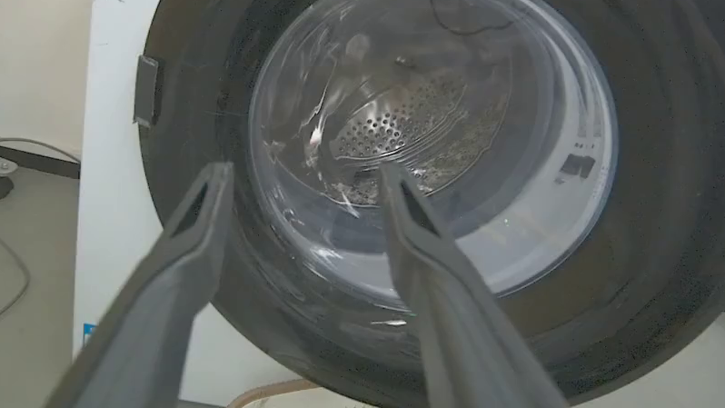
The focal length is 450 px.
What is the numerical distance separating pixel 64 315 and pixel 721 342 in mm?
1522

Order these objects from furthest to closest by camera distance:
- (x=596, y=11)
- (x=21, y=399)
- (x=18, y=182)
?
(x=18, y=182)
(x=21, y=399)
(x=596, y=11)

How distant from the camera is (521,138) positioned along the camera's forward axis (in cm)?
48.7

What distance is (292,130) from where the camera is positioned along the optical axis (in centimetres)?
46.9

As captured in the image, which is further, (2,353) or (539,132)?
(2,353)

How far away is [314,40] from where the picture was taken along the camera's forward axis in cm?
41.4

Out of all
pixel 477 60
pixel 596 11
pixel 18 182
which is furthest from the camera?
pixel 18 182

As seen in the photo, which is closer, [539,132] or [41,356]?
[539,132]

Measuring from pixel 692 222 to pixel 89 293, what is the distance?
611mm

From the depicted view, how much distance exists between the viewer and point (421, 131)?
0.493 metres

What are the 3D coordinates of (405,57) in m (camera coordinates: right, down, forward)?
(0.044, -0.148, 0.444)

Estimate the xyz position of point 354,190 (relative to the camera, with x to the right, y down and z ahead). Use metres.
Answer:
(-0.010, -0.016, 0.522)

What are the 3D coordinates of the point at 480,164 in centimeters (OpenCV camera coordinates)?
(13.0, -4.5, 51.0)

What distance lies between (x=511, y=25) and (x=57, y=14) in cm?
88.9

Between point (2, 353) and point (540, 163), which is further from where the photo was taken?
point (2, 353)

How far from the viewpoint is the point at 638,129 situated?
1.365 feet

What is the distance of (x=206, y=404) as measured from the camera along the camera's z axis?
0.651 m

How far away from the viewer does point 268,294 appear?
0.482m

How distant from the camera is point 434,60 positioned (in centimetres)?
44.7

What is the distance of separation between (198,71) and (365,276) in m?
0.289

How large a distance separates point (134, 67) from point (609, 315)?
19.17 inches

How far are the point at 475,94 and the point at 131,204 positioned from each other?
382 mm

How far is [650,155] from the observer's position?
16.43 inches
